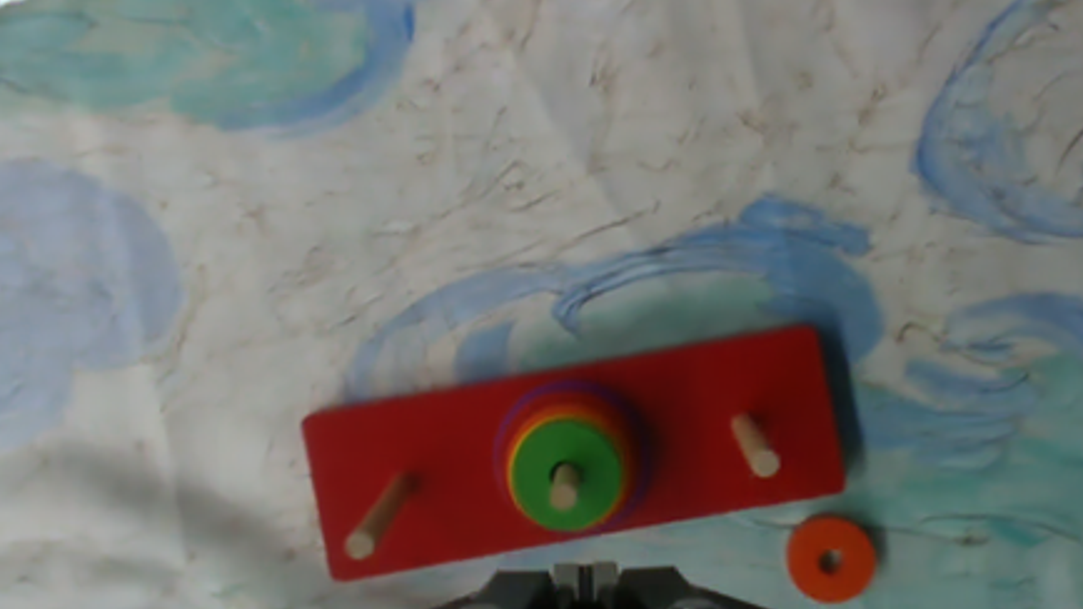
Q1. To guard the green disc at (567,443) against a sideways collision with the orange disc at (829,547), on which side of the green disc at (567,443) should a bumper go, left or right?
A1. Right.

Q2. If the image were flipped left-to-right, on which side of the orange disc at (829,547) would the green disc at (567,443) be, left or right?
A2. Right.

